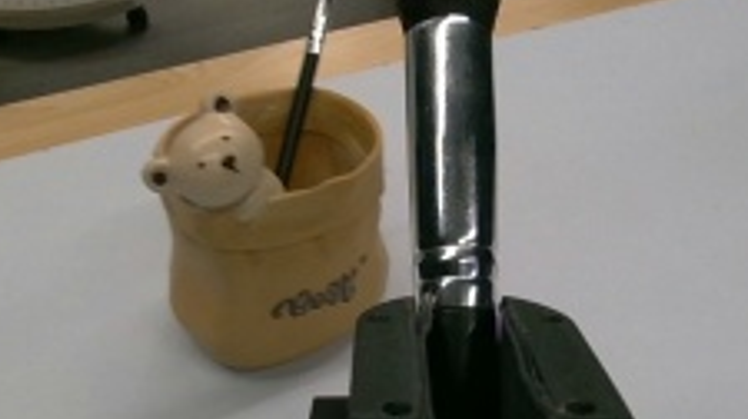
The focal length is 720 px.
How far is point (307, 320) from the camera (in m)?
0.259
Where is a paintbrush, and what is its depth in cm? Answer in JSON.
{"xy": [304, 91], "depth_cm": 26.3}
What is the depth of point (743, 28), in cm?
48.1
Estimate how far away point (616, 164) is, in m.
0.372
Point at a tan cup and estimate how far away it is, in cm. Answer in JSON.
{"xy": [274, 277], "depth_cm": 24.1}
